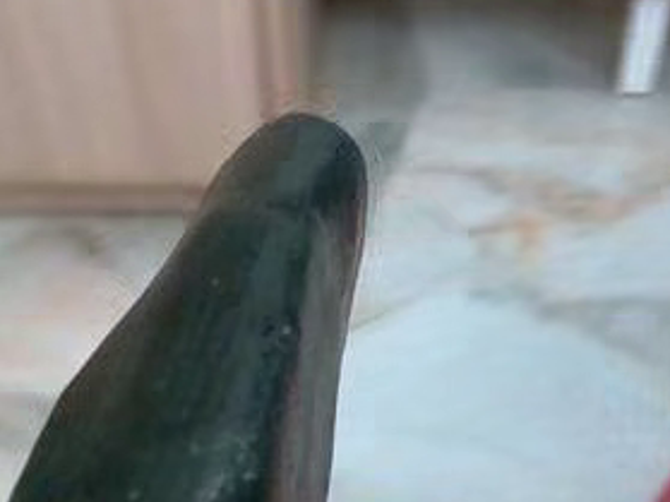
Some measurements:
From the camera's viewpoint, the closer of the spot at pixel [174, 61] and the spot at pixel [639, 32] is the spot at pixel [174, 61].
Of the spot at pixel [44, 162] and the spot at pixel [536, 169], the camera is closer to the spot at pixel [44, 162].
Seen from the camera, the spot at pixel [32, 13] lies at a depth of 736 mm.
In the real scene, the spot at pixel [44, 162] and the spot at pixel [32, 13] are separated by 149 mm, point to point.
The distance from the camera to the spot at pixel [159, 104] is 795 mm.
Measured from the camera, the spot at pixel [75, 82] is 782 mm away.
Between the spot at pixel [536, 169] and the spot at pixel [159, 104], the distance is 404 mm.
